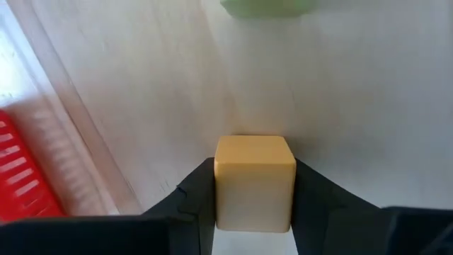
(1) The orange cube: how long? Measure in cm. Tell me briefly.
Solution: About 4.2 cm.
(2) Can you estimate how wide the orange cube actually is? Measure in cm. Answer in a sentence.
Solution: I'd put it at 2.9 cm.
